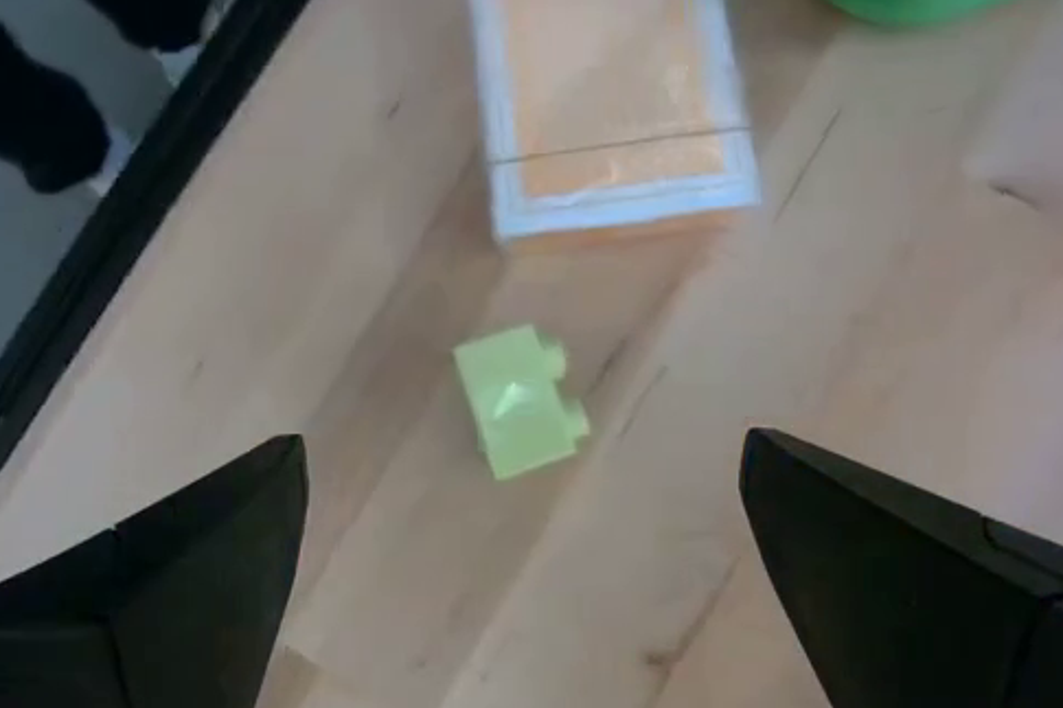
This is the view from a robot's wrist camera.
[INFO] the small light green block seen at <533, 424> real width (millimetres): 20
[INFO] the small light green block seen at <533, 424> major axis length (millimetres): 32
